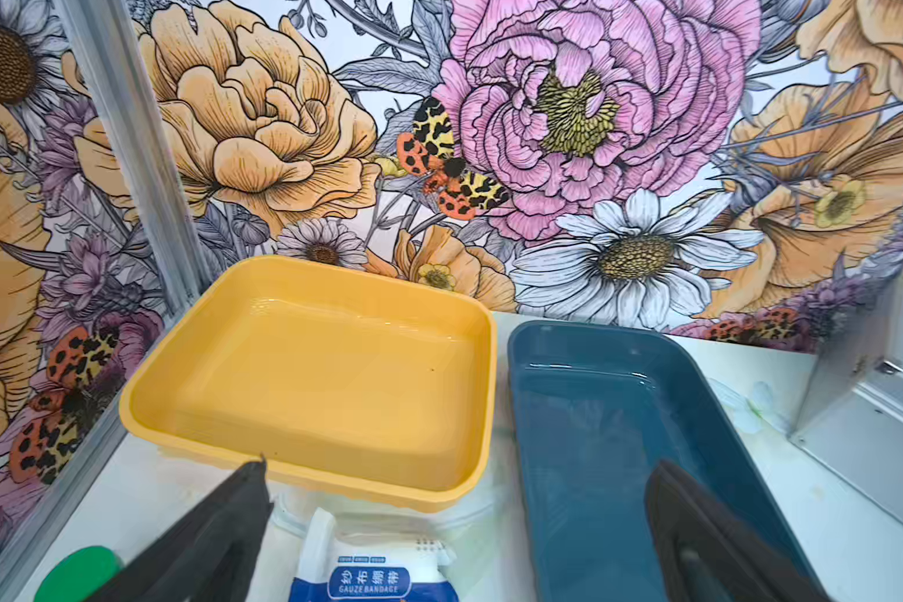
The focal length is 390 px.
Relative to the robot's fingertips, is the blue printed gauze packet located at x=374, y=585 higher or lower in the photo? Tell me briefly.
The blue printed gauze packet located at x=374, y=585 is lower in the photo.
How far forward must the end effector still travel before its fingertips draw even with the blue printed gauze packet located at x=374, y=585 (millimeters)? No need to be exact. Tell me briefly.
109 mm ahead.
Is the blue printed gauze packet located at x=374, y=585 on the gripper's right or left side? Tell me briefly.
Hmm, left.
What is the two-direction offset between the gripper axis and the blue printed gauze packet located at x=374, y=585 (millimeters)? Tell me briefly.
Shift 69 mm to the left and 269 mm down.
